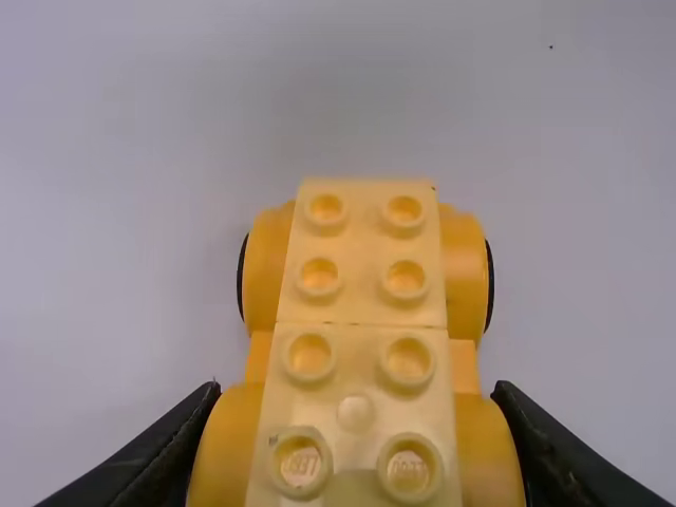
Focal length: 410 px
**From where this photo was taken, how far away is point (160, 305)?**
Maybe 12.5 centimeters.

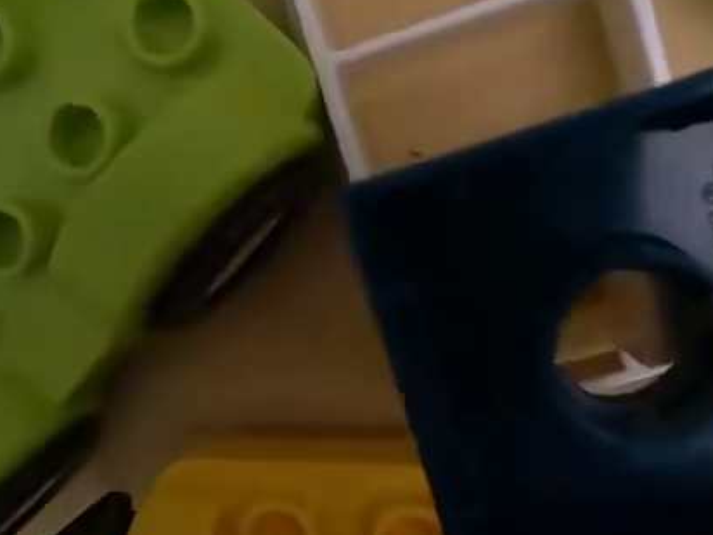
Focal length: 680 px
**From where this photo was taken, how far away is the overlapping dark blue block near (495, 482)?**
Maybe 4.9 centimeters.

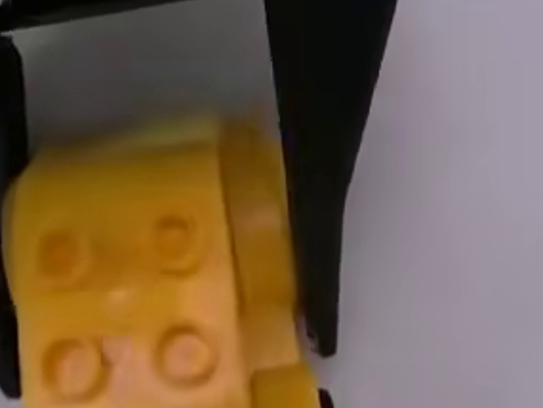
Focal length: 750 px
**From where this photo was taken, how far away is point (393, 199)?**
Maybe 17.6 centimeters.

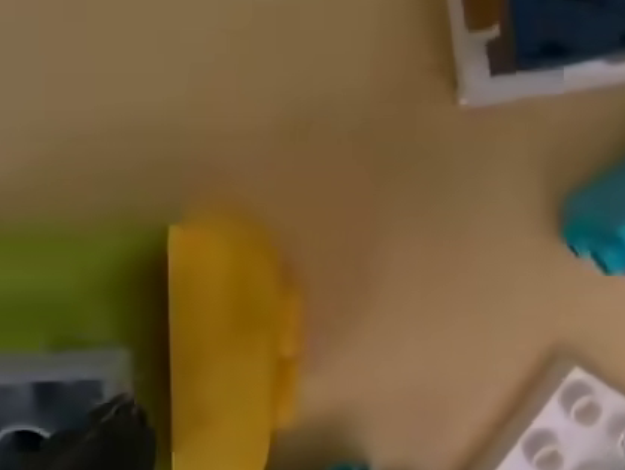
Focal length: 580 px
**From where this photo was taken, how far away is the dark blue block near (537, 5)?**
Maybe 9.0 centimeters.

